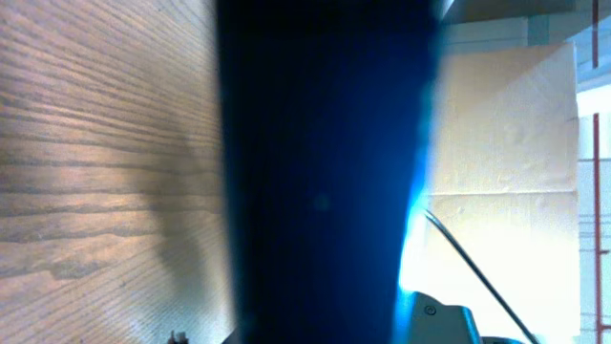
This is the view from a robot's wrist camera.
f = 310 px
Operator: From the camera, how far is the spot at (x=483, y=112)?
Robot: 35.4 inches.
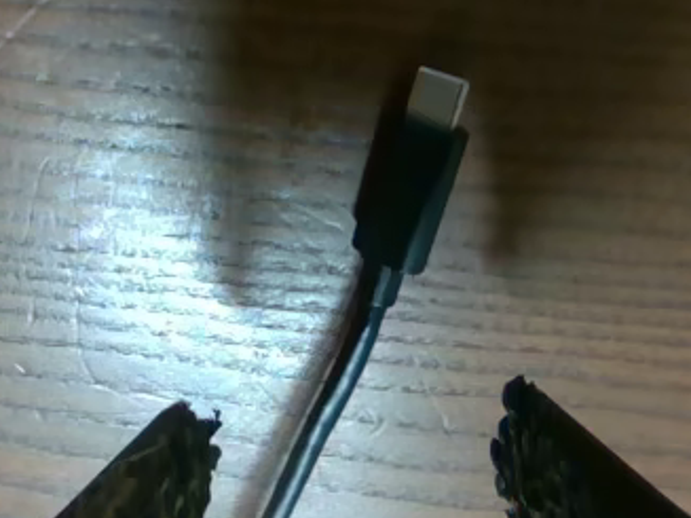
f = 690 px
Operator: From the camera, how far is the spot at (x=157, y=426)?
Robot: 3.5 inches.
